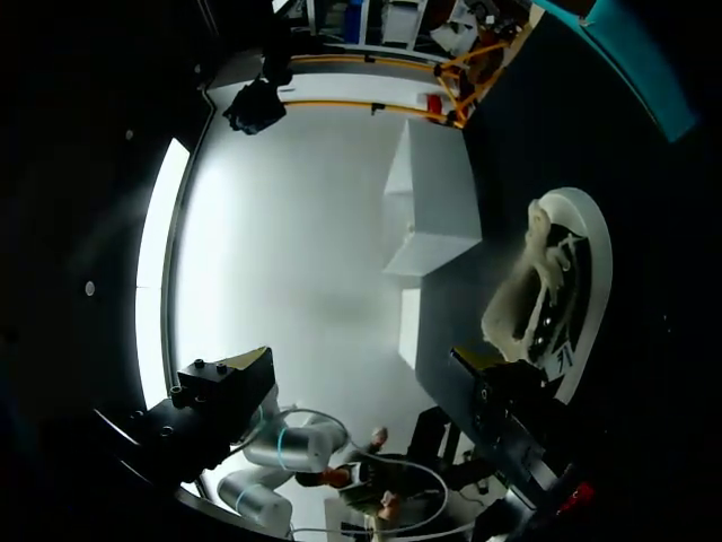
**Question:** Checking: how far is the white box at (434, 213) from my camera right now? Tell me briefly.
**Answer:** Estimated at 41.6 centimeters.

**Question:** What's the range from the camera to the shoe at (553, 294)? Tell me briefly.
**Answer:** Roughly 15.5 centimeters from the viewpoint.

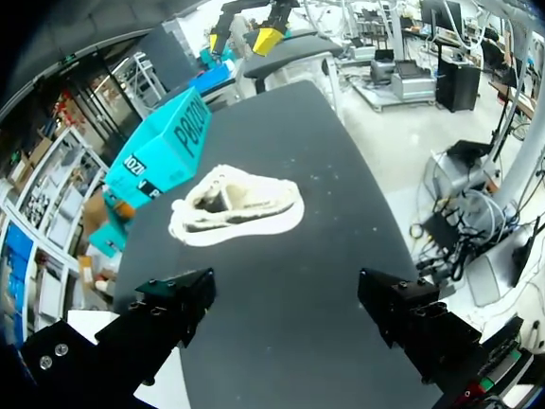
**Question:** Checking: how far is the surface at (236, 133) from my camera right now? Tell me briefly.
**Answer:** Estimated at 58.5 centimeters.

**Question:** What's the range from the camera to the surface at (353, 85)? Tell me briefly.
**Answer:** Roughly 189.0 centimeters from the viewpoint.

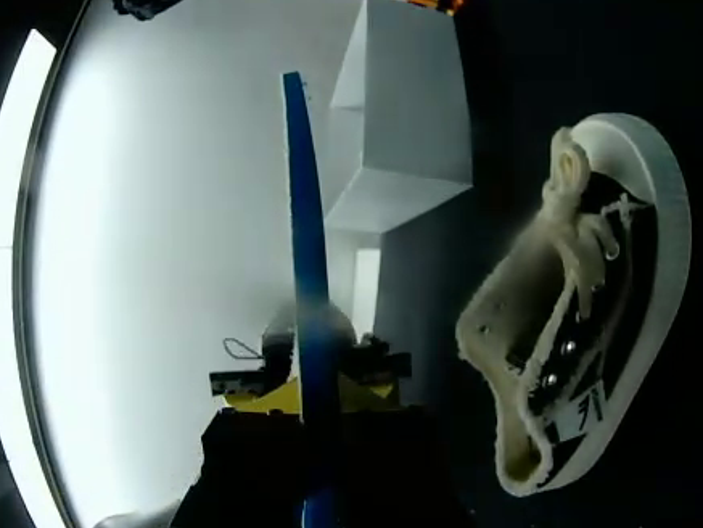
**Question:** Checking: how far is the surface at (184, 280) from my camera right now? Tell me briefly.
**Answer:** Estimated at 136.4 centimeters.

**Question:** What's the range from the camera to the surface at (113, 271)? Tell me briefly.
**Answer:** Roughly 128.1 centimeters from the viewpoint.

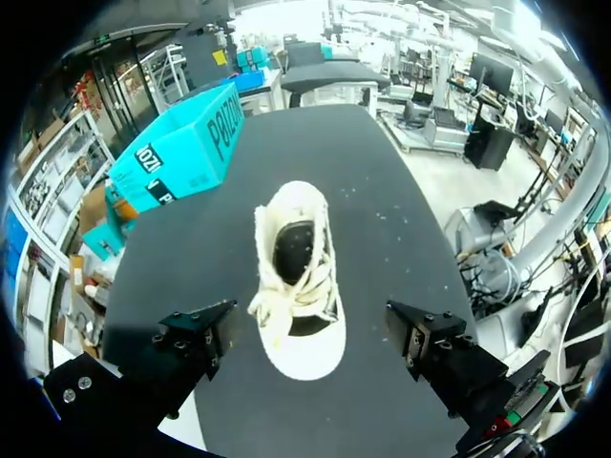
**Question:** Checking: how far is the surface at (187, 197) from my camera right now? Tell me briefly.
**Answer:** Estimated at 39.6 centimeters.

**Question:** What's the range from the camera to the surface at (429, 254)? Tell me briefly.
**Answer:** Roughly 27.0 centimeters from the viewpoint.

